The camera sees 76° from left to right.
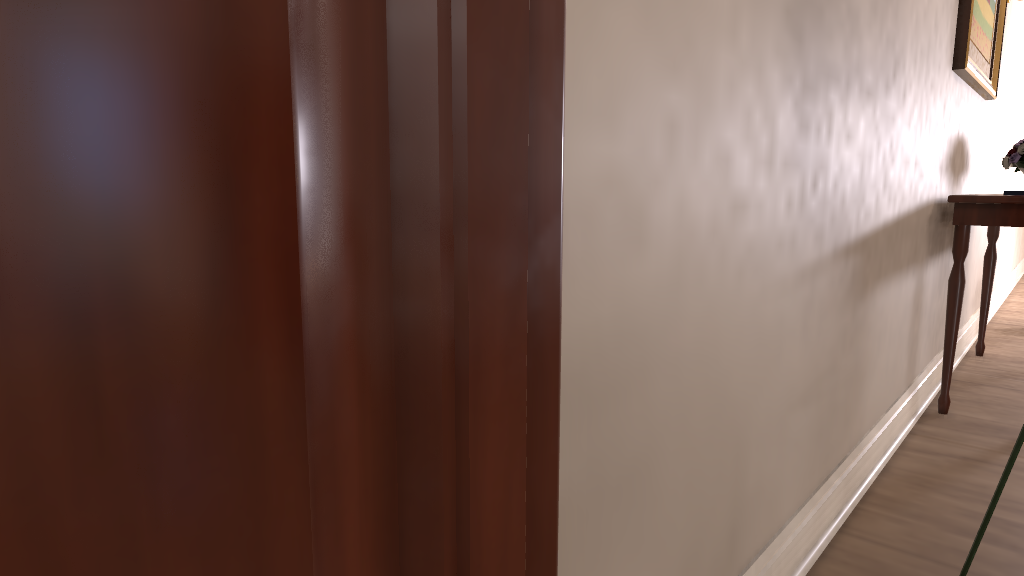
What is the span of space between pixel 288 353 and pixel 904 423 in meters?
2.675

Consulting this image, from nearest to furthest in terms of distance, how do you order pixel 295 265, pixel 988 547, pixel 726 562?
pixel 295 265 < pixel 726 562 < pixel 988 547

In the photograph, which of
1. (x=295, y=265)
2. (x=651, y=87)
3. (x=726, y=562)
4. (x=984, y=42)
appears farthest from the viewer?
(x=984, y=42)

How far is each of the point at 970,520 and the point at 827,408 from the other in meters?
0.557

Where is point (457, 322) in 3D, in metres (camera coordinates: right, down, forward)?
(-0.017, 0.011, 0.203)

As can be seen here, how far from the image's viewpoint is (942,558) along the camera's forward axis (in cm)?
154.7

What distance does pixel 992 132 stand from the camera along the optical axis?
3645 mm

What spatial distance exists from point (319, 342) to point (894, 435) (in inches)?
98.64

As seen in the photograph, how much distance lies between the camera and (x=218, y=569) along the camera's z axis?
150 millimetres

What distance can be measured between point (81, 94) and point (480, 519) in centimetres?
16.3

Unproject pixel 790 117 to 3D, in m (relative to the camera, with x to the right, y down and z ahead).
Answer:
(0.508, -0.311, 1.197)

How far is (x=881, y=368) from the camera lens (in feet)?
6.658

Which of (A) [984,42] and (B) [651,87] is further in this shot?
(A) [984,42]

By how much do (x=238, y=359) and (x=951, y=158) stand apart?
10.328 feet

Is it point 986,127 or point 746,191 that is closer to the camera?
point 746,191

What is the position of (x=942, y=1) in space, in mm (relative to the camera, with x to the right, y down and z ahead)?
(1426, -949, 2173)

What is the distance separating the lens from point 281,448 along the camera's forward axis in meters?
0.160

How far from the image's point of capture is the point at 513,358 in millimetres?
222

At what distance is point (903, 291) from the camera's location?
7.123ft

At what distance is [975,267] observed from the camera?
368.4 cm

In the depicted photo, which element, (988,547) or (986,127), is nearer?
(988,547)

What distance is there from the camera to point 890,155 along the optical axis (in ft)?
6.005

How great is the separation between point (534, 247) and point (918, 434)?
257.9 cm
